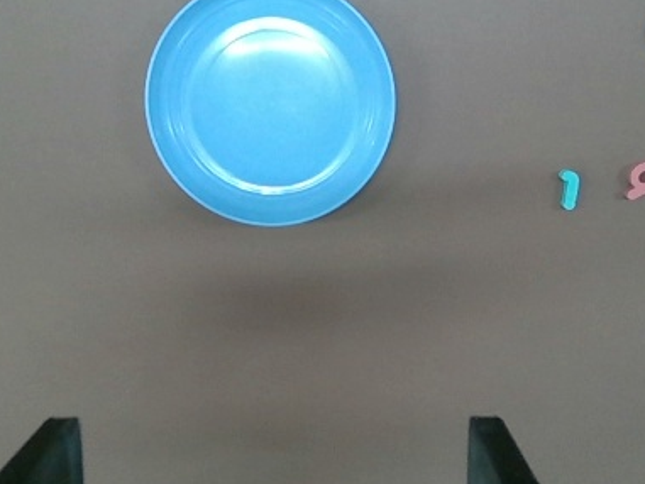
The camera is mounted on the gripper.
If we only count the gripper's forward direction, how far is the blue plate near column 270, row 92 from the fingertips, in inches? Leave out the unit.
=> 14.9
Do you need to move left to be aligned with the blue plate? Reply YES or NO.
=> YES.
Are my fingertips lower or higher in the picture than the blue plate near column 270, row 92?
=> Lower.
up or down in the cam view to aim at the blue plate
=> up
